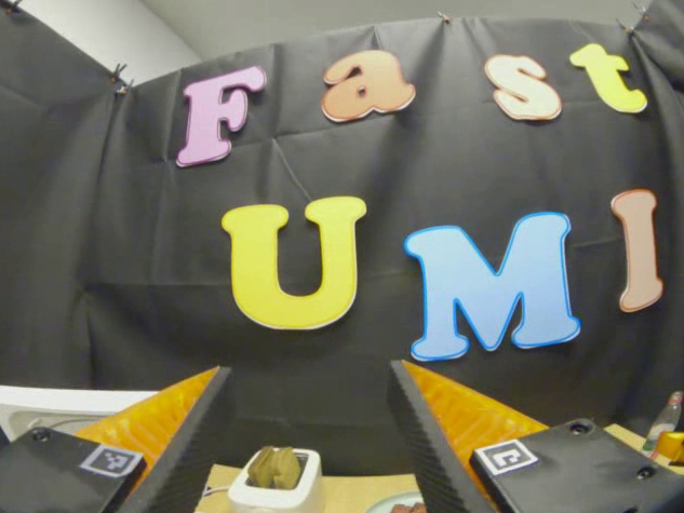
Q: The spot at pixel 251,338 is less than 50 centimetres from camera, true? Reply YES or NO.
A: NO.
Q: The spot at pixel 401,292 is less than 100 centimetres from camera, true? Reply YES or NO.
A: YES.
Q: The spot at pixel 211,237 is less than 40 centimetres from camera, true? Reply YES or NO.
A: NO.
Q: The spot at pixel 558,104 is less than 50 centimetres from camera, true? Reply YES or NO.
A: NO.
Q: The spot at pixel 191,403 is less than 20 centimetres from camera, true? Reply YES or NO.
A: YES.
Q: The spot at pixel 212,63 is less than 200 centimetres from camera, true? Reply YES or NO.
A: YES.
